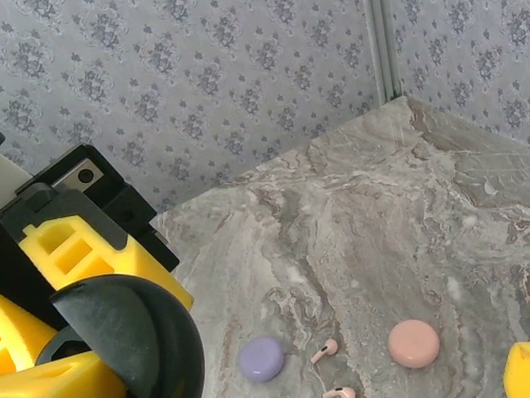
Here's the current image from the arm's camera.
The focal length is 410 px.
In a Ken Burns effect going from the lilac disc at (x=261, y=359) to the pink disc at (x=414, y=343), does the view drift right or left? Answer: right
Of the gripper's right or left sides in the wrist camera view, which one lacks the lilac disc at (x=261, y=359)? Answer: right
